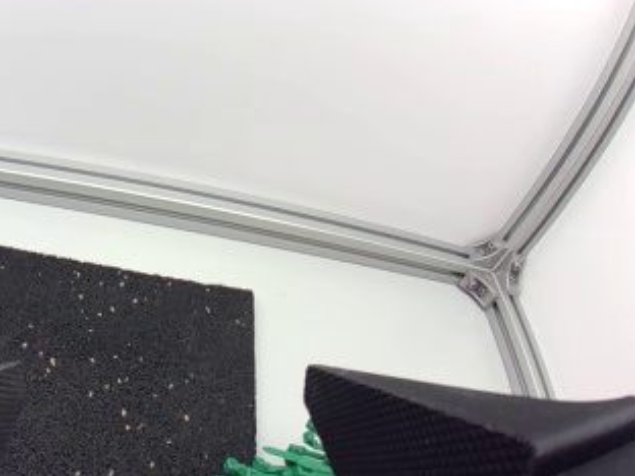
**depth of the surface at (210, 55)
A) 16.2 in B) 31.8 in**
A

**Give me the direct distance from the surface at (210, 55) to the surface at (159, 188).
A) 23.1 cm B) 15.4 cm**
B

